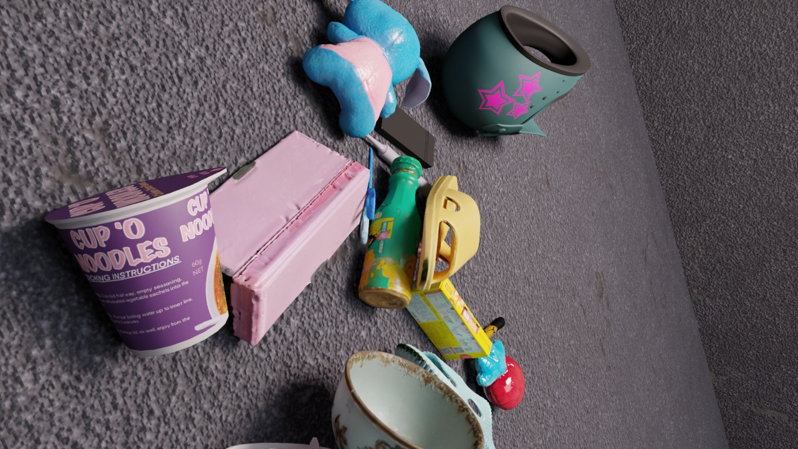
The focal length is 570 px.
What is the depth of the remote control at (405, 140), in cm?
87.6
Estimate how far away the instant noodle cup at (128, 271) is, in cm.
46.6
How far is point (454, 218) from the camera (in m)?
0.757
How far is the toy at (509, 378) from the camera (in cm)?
92.8
